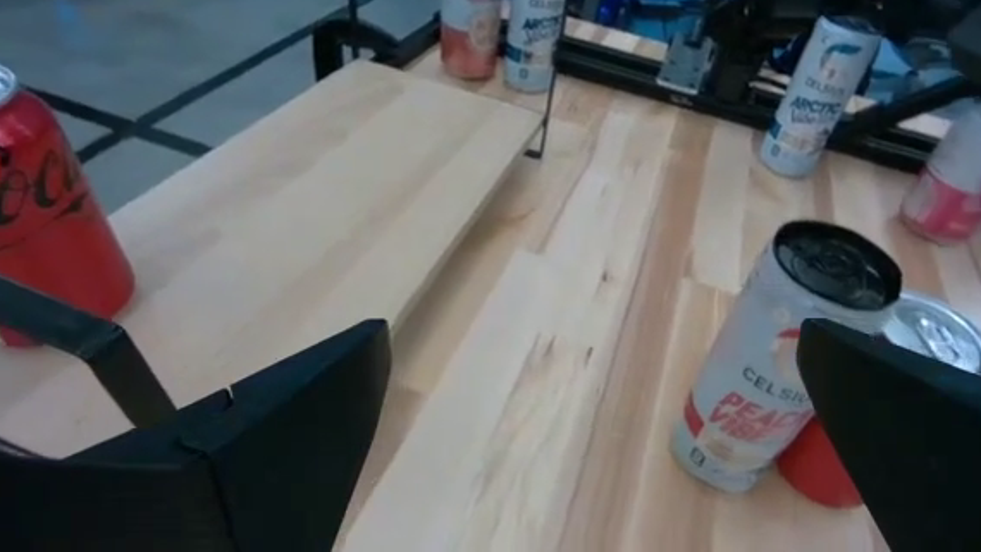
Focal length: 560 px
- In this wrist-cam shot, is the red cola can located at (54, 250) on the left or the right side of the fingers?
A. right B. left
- B.
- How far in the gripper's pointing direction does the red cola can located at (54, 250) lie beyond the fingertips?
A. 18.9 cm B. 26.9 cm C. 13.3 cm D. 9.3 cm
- C.
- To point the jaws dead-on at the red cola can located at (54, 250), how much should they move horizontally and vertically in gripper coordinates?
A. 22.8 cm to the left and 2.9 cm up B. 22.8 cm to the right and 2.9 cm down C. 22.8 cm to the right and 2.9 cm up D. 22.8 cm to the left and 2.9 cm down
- D.
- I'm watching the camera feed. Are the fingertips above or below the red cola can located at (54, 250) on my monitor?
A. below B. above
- A.
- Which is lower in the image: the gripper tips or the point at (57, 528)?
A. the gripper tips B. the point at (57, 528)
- B.
